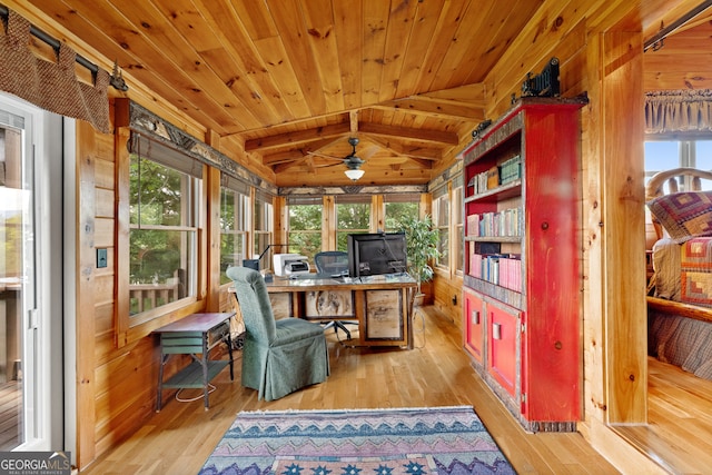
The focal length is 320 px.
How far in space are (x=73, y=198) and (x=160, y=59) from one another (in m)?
0.97

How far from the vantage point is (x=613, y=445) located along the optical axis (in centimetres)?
170

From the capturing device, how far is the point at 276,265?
397 cm

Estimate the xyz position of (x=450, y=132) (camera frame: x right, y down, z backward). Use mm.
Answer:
(1317, -1465, -4441)

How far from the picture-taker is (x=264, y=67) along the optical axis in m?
2.19

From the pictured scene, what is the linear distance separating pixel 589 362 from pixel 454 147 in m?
3.36

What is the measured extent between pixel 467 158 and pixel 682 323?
2.16 metres

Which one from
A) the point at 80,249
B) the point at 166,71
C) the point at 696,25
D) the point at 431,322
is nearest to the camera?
the point at 80,249

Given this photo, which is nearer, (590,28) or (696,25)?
(590,28)

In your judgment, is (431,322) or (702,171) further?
(431,322)

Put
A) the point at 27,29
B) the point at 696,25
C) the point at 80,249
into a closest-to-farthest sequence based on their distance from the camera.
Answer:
1. the point at 27,29
2. the point at 80,249
3. the point at 696,25

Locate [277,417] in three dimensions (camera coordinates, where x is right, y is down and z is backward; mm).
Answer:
(-546, 1256, -2209)

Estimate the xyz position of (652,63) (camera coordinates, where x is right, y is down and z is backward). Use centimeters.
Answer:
(288, -169, -308)

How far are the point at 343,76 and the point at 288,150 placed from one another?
288cm

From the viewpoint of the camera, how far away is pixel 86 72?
70.6 inches

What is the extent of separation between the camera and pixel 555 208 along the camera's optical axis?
1.97 metres

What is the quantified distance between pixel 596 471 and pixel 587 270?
106 centimetres

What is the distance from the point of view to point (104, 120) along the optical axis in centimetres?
168

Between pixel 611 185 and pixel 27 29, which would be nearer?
pixel 27 29

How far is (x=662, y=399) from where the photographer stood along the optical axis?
2.06 meters

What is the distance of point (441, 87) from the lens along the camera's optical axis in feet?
10.6

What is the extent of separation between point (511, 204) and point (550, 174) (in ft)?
2.89

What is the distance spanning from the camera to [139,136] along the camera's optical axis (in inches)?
87.3
